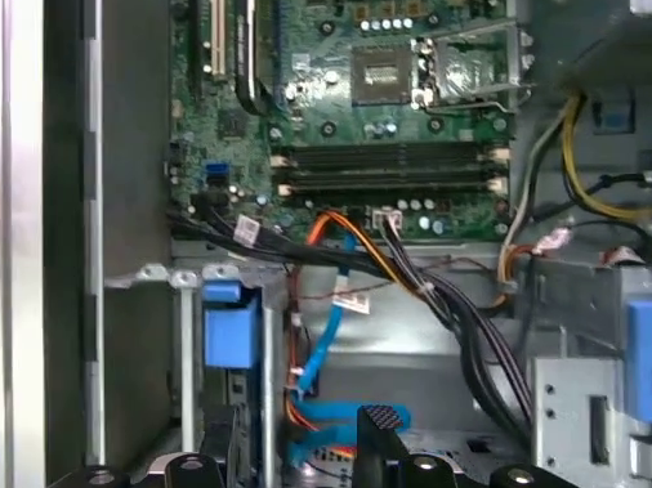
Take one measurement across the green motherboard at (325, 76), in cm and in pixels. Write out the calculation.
Actual size ≈ 24.5 cm
Endpoints: (173, 75), (517, 79)
Apparent size = √((517 - 173)² + (79 - 75)²) = 344 px
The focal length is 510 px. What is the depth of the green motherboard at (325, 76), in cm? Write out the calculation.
Distance from the camera = focal length · actual size / apparent size = 510 · 24.5 / 344 = 36.3 cm
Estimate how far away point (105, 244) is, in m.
0.25
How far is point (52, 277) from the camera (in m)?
0.24
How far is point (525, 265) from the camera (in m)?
0.32
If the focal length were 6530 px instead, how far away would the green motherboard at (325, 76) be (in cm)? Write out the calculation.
Distance from the camera = focal length · actual size / apparent size = 6530 · 24.5 / 344 = 465.1 cm
